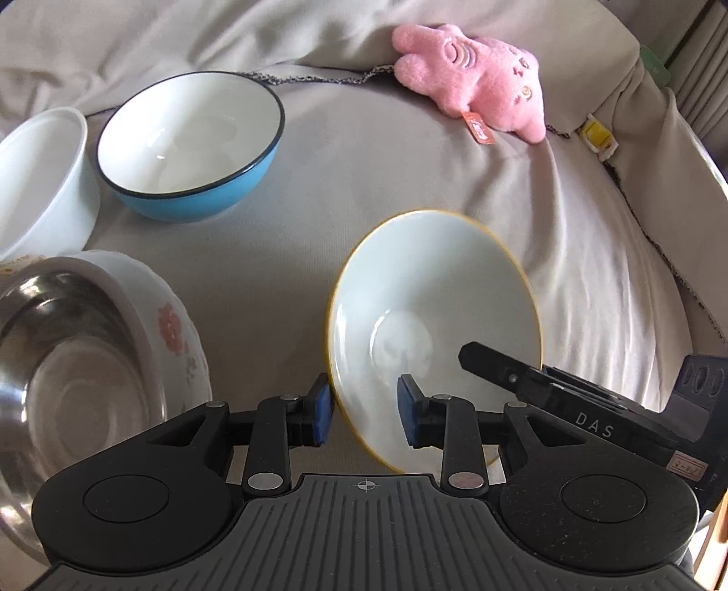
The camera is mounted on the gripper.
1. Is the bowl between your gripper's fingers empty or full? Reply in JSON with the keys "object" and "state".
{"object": "bowl", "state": "empty"}
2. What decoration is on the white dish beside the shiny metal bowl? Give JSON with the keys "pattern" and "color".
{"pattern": "floral", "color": "pink"}
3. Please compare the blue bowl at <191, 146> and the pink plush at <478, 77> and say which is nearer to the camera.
The blue bowl
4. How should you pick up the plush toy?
Grip its soft body gently
